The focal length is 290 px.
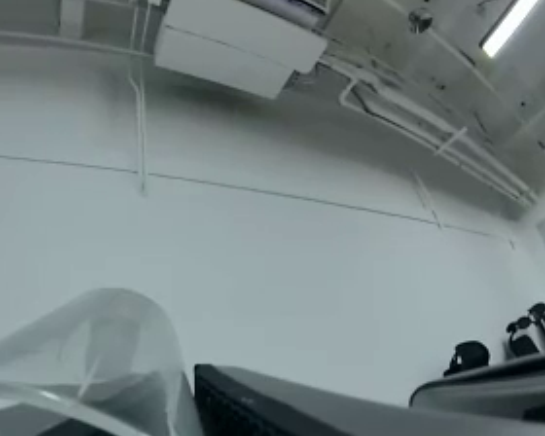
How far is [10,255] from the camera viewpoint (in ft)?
2.509

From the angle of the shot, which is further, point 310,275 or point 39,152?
point 310,275

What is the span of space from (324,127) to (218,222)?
1518 millimetres

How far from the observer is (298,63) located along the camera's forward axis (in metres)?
1.802

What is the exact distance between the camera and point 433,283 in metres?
2.131

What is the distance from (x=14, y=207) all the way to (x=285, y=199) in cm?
136.7

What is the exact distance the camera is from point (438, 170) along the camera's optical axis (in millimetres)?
3543

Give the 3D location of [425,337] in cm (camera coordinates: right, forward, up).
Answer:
(97.2, 177.2, -71.3)

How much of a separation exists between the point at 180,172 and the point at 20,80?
1.095m

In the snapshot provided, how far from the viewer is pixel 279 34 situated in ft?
5.270

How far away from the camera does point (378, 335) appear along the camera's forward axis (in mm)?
1551

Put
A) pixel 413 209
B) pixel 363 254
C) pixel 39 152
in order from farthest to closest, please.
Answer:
pixel 413 209 > pixel 363 254 > pixel 39 152

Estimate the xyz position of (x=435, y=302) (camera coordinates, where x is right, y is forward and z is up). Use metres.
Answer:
(1.147, 2.022, -0.564)

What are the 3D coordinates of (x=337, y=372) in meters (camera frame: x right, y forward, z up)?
(0.322, 1.289, -0.687)

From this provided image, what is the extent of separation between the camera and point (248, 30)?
1.538 metres

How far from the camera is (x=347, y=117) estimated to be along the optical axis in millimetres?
2886

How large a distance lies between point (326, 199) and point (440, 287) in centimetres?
113.1

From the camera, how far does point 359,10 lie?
7.670 feet

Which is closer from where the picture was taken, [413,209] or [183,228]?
[183,228]

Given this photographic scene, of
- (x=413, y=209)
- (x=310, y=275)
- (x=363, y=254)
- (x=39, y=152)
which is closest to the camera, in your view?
(x=39, y=152)

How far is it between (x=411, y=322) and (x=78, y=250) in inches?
72.80

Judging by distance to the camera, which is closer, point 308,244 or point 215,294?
point 215,294

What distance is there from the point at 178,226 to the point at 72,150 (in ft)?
2.059
